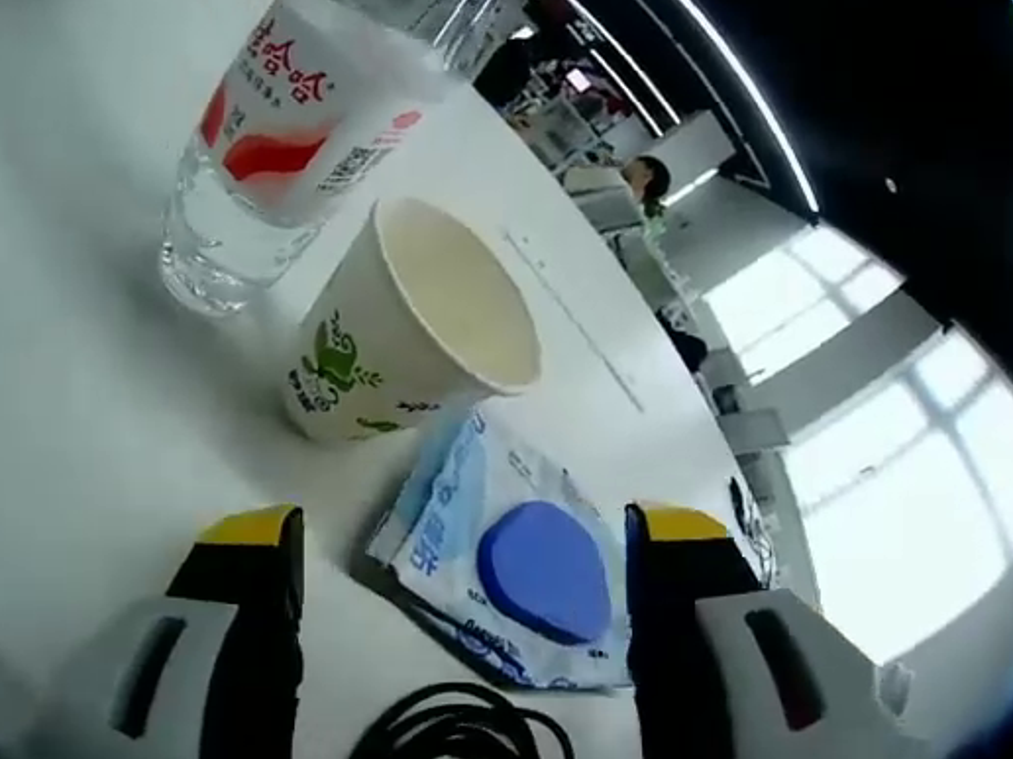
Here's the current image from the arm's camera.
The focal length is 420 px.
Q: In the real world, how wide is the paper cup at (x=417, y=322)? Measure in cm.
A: Roughly 8.3 centimetres.
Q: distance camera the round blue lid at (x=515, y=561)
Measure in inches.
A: I'd estimate 7.0 inches.
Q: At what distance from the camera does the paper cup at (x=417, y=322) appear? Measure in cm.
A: 10.2 centimetres.
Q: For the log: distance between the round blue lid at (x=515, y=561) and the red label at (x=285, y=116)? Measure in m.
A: roughly 0.200 metres
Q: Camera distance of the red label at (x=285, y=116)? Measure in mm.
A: It's 86 millimetres away.
